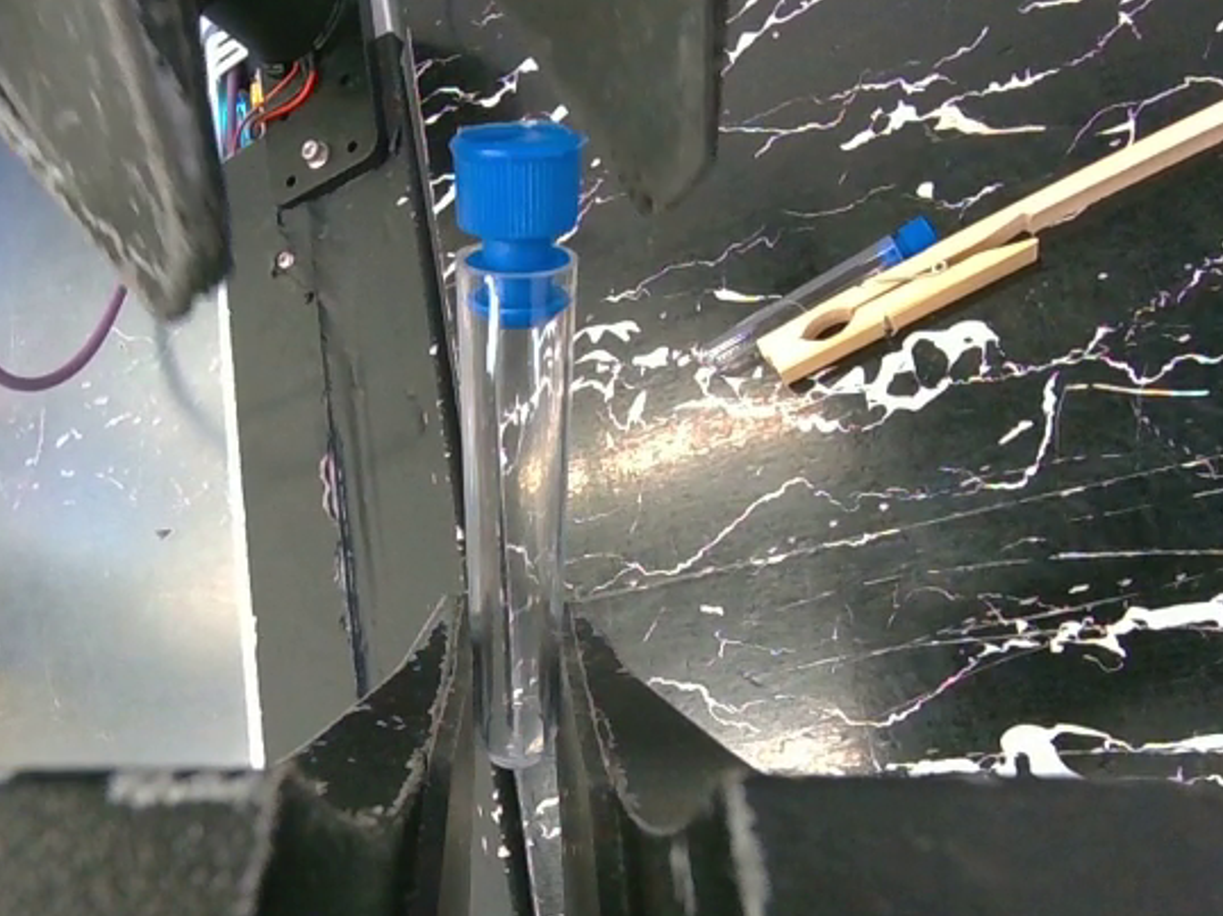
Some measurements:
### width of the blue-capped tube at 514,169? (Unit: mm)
12 millimeters

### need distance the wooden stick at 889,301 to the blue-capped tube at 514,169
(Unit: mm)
245 millimeters

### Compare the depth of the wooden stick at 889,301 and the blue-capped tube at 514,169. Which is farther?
the wooden stick

